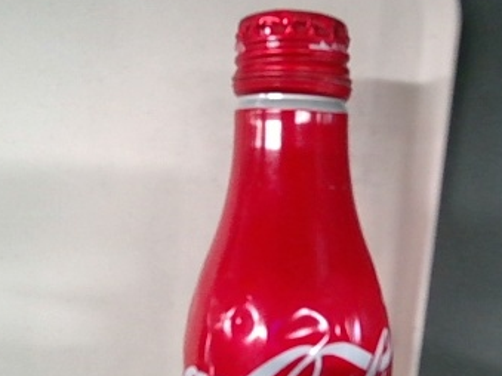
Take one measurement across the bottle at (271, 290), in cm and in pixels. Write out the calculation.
Actual size ≈ 3.8 cm
Edge pixels: (196, 290), (379, 290)
Size in the image = 379 - 196 = 183 px
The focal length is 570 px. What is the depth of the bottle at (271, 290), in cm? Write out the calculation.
Distance = focal length * actual size / size in the image = 570 * 3.8 / 183 = 11.8 cm
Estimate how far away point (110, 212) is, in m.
0.202
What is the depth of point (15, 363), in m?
0.209
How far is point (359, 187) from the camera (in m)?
0.199
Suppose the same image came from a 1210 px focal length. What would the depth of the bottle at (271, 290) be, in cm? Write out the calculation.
Distance = focal length * actual size / size in the image = 1210 * 3.8 / 183 = 25.1 cm
